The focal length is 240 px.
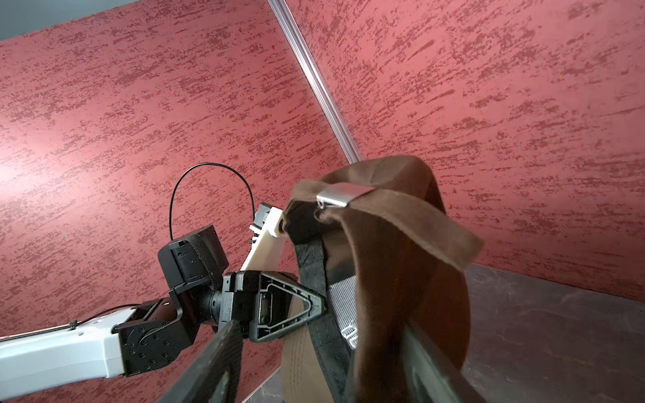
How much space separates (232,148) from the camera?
2.204 feet

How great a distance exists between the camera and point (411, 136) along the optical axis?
0.573m

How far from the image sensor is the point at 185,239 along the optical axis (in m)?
0.299

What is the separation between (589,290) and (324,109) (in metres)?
0.705

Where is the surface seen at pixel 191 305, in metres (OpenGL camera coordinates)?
(-0.171, -0.126, -0.313)

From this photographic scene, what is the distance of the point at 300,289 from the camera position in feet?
0.794

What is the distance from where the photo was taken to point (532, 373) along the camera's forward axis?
35.5 cm

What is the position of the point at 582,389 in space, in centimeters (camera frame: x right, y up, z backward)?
(33.2, -22.3, -31.6)

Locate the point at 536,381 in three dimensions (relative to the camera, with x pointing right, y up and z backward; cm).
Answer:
(29.9, -23.4, -34.5)

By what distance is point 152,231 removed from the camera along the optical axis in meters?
0.600

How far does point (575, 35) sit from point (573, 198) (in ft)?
0.714

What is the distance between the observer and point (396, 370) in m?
0.091

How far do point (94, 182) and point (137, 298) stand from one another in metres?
0.277

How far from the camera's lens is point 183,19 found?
0.626 m

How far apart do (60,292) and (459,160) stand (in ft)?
2.998

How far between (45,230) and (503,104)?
935 mm

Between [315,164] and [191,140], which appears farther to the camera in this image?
[315,164]

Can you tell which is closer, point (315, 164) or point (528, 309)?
point (528, 309)

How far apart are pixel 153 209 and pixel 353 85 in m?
0.596

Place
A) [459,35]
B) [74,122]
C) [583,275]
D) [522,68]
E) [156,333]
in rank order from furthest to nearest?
1. [74,122]
2. [583,275]
3. [459,35]
4. [522,68]
5. [156,333]

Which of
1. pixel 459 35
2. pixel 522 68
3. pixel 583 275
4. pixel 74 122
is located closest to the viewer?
pixel 522 68

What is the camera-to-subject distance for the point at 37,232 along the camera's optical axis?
0.522 meters

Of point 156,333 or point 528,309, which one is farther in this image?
point 528,309
